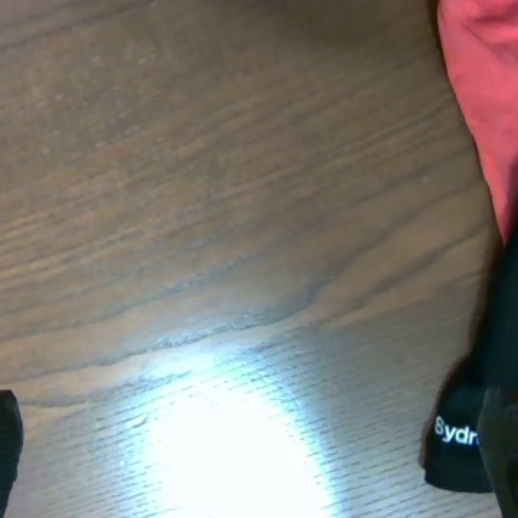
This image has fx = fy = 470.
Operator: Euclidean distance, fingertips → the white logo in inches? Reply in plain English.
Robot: Around 8.0 inches, I'd say.
